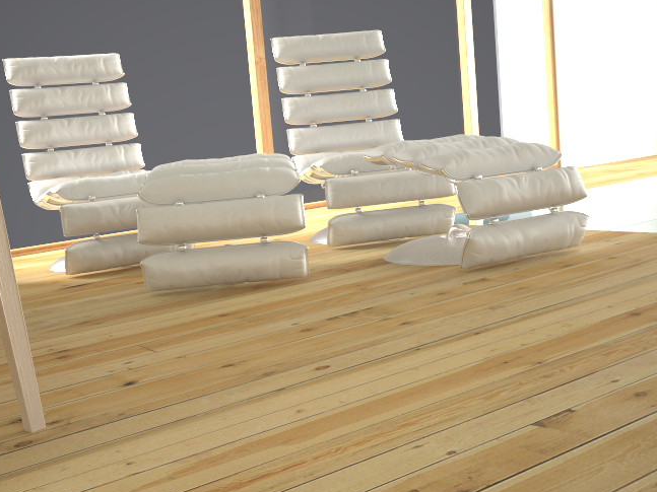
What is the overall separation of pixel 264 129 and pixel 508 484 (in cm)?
434

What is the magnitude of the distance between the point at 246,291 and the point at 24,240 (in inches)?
80.2

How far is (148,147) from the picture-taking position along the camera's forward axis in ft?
16.3

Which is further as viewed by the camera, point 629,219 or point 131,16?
point 131,16

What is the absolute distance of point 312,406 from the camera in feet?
5.62

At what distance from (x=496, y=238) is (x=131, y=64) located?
268 cm

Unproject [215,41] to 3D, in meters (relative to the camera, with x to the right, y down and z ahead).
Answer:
(-0.66, -1.20, 5.23)

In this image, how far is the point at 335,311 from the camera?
2552 mm

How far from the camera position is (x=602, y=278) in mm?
2729

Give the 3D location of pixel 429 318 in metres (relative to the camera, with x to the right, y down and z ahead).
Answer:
(0.26, 0.19, 2.38)

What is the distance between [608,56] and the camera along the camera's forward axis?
7.45 metres

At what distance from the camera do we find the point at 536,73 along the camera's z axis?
280 inches

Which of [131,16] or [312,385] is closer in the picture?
[312,385]

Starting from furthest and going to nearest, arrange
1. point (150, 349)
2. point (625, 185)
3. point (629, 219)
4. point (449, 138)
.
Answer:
point (625, 185) → point (629, 219) → point (449, 138) → point (150, 349)

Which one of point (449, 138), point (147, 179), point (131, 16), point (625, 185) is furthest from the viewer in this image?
point (625, 185)

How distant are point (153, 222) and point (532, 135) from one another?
15.6ft

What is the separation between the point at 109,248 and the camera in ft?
11.9

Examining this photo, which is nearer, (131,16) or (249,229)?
(249,229)

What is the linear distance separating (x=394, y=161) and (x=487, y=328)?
3.73 ft

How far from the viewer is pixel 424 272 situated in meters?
3.08

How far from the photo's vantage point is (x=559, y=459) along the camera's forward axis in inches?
54.2

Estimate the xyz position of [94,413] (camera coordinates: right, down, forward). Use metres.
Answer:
(-0.46, 0.33, 1.77)

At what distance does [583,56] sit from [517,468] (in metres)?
6.40
